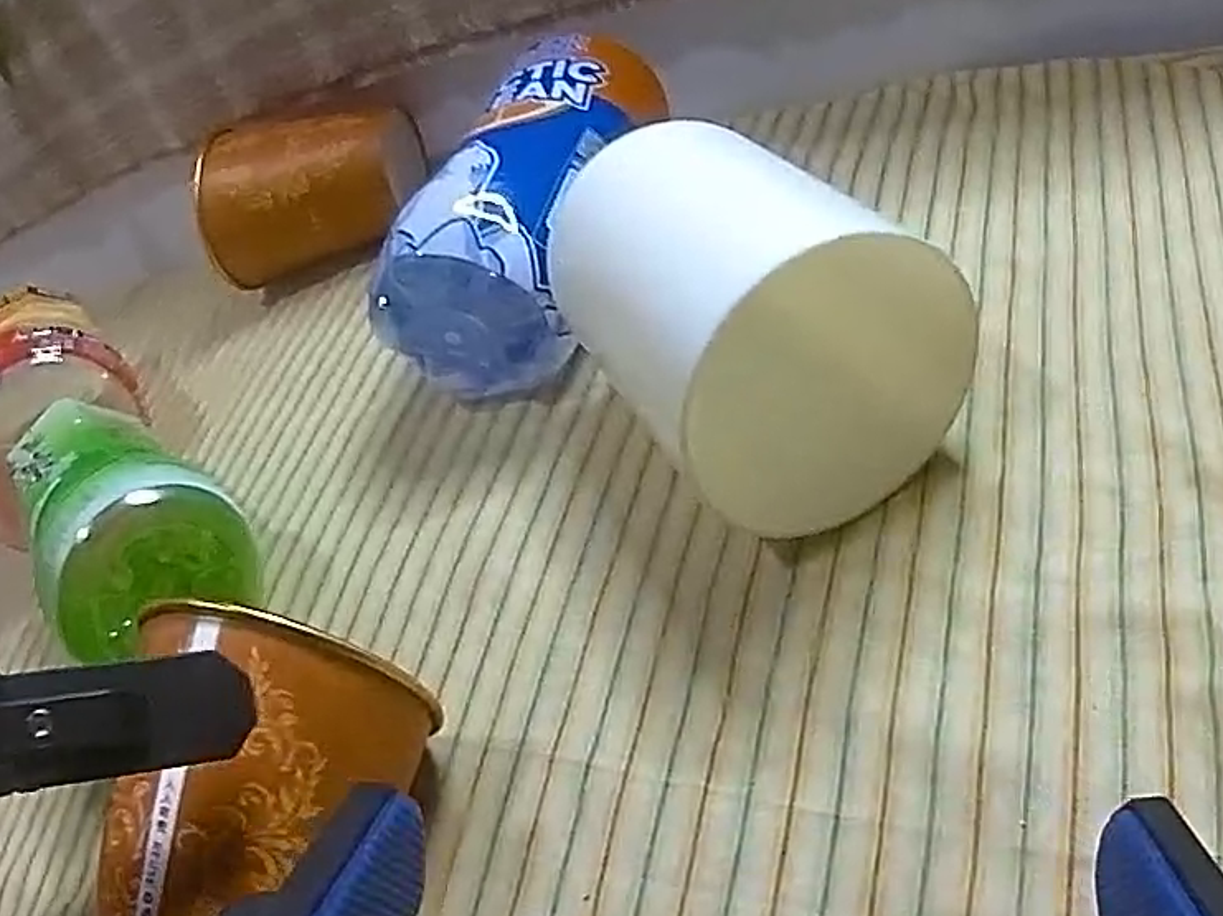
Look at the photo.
Split the photo with one vertical cut so the copper cup at (x=289, y=195) and the white cup at (x=774, y=330) land in different parts: is the white cup at (x=774, y=330) in the right or left part? Return JSON. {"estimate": "right"}
Suppose the copper cup at (x=289, y=195) is centered in the frame; which way should the camera turn to center the white cup at (x=774, y=330) instead, left or right? Return JSON. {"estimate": "right"}
Judging sizes from this photo as if everything were the same distance away, would you overestimate or underestimate the size of the white cup at (x=774, y=330) relative to the copper cup at (x=289, y=195)? Return JSON. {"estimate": "overestimate"}
